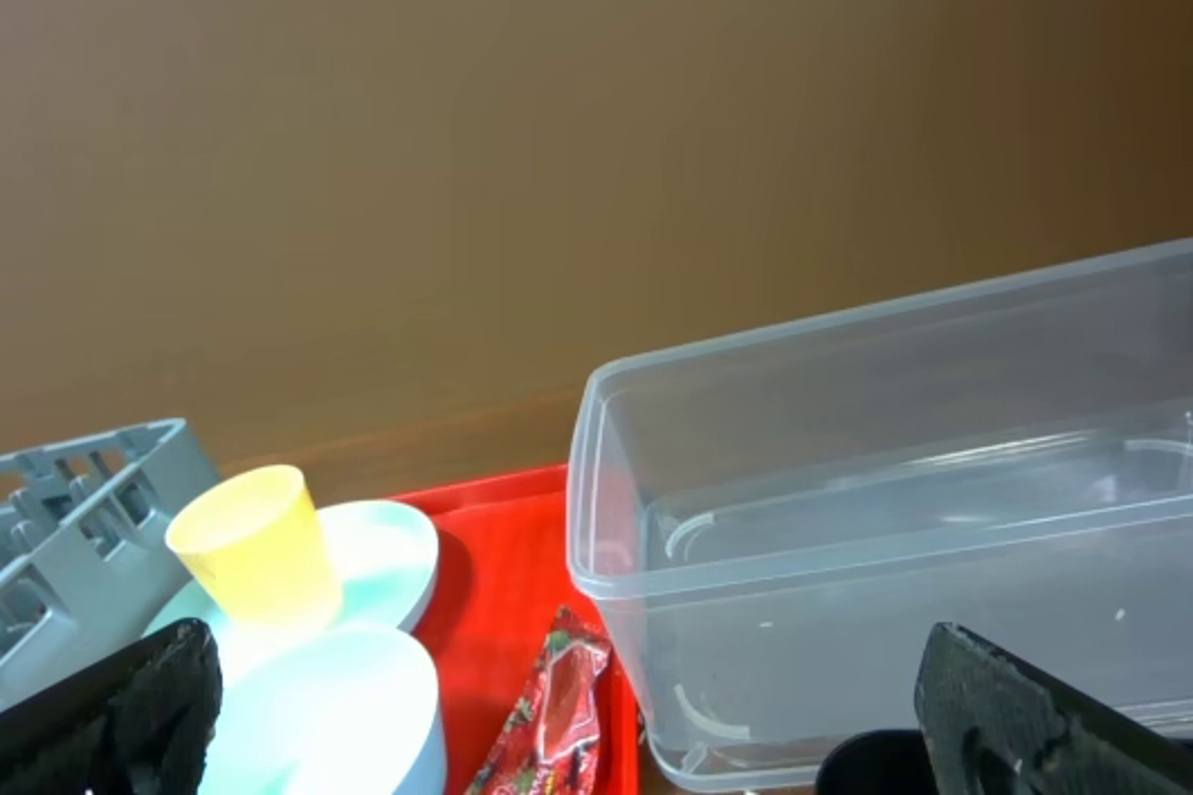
The real-world width of the cup seen at <243, 537> is close to 7 cm.
The vector from the red tray seen at <502, 580> to the cup seen at <243, 537> has a length of 14 cm.
Checking the red tray against the cup seen at <243, 537>, the one with less depth is the cup.
